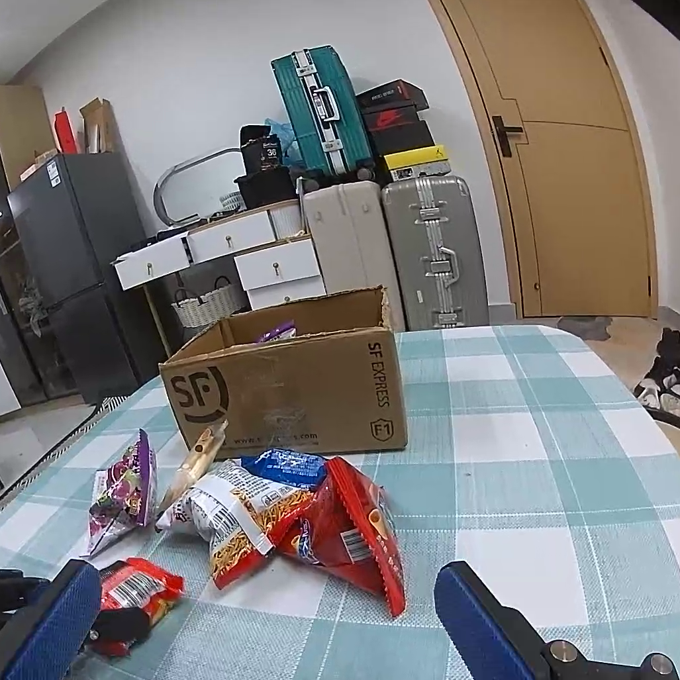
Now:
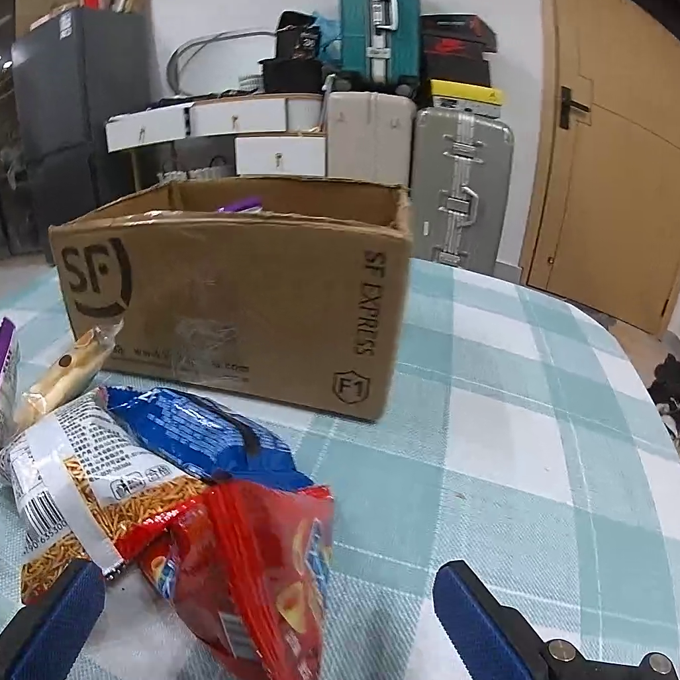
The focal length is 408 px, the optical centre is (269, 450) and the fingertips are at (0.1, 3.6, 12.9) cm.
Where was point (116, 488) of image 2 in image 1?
[265, 500]
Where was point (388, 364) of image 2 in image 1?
[401, 409]
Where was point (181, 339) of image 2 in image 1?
[269, 424]
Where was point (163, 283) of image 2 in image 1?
[250, 390]
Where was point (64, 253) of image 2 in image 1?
[173, 381]
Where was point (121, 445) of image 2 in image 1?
[260, 479]
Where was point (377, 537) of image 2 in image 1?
[419, 508]
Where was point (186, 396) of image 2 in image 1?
[287, 450]
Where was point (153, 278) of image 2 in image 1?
[242, 388]
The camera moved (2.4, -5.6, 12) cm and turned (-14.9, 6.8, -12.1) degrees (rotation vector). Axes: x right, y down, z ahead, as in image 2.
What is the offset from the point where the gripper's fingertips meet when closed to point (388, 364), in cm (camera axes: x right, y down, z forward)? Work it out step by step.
Match in image 1: (401, 409)
Lens distortion: small
With the camera's turn undone = (401, 409) rotated by (14.9, -6.8, 12.1) degrees = (372, 325)
Shift in y = 325 - 364 = -39 px
Pixels from centre = 325 - 450 = -125 px
Depth = (focal length * move down - pixels from centre * move ahead) / shift = (408 * (-5.6) - (-125) * 12) / (-39) = (-2284.8 - (-1500)) / (-39) = -784.8 / (-39) = 20.1 cm
Right of the camera ~ 6.1 cm
Down from the camera ~ -4.4 cm
Offset = (right, down, depth) - fingertips = (6.1, -4.4, 20.1) - (0.1, 3.6, 12.9) = (6.0, -8.0, 7.2) cm
Between the fingers? no
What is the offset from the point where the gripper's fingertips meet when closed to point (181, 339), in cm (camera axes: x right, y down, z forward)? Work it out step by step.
Match in image 1: (269, 424)
Lens distortion: too large to triangulate
Depth by eye ~ 23.6 cm
Right of the camera ~ -5.3 cm
Down from the camera ~ -6.8 cm
Offset = (right, down, depth) - fingertips = (-5.3, -6.8, 23.6) - (0.1, 3.6, 12.9) = (-5.4, -10.4, 10.7) cm
Between the fingers? no
